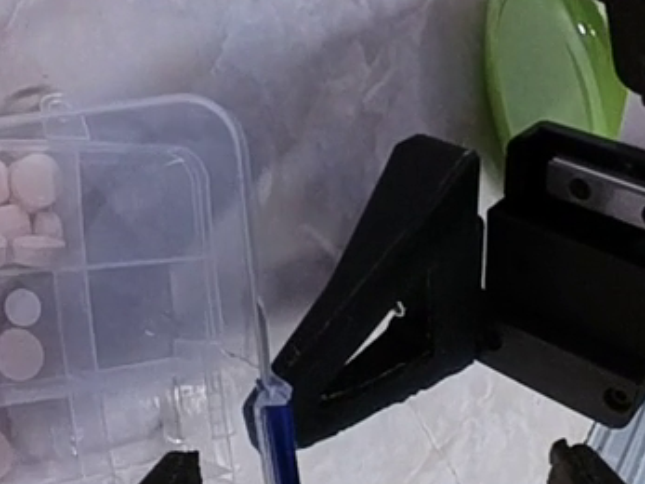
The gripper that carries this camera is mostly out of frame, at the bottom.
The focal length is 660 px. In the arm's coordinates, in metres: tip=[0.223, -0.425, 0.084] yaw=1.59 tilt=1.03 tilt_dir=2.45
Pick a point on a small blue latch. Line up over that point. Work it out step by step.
Small blue latch: pixel (279, 460)
Where the gripper would land: (271, 458)
Offset right in the image ≈ 0.002 m
Offset up in the image ≈ -0.001 m
Image right, in the arm's axes = (cos(yaw), sin(yaw)) = (cos(1.59), sin(1.59)) = (-0.019, 1.000)
Image up, in the arm's axes = (-sin(yaw), cos(yaw)) = (-1.000, -0.019)
Move = offset right × image right + offset up × image up = 0.002 × (-0.019, 1.000) + (-0.001) × (-1.000, -0.019) = (0.001, 0.002) m
New position = tip + move = (0.223, -0.425) + (0.001, 0.002) = (0.224, -0.423) m
Distance to move = √(0.001² + 0.002²) = 0.002 m
Lined up already (within 0.02 m)? 0.002 < 0.02, so yes
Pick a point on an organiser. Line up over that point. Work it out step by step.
Organiser: pixel (127, 268)
Where the gripper would land: (271, 458)
Offset right in the image ≈ -0.010 m
Offset up in the image ≈ 0.037 m
Image right, in the arm's axes = (cos(yaw), sin(yaw)) = (cos(1.59), sin(1.59)) = (-0.019, 1.000)
Image up, in the arm's axes = (-sin(yaw), cos(yaw)) = (-1.000, -0.019)
Move = offset right × image right + offset up × image up = -0.010 × (-0.019, 1.000) + 0.037 × (-1.000, -0.019) = (-0.037, -0.011) m
New position = tip + move = (0.223, -0.425) + (-0.037, -0.011) = (0.186, -0.436) m
Distance to move = √((-0.037)² + (-0.011)²) = 0.039 m
Lined up already (within 0.02 m)? 0.039 ≥ 0.02, so no
